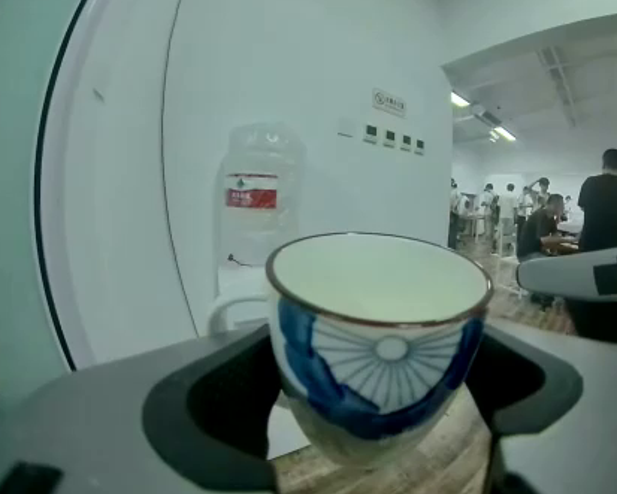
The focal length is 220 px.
From the viewpoint of this photo, the point at (174,106) is 0.70 metres away.
The point at (350,26) is at a depth of 0.85 metres.
Straight-line distance, the point at (177,88) to the point at (537,155): 6.93 metres.
The camera's distance to the point at (537,155) comes out to 3.45 metres.
The point at (315,48) and the point at (408,52) sit about 0.71 metres from each other.
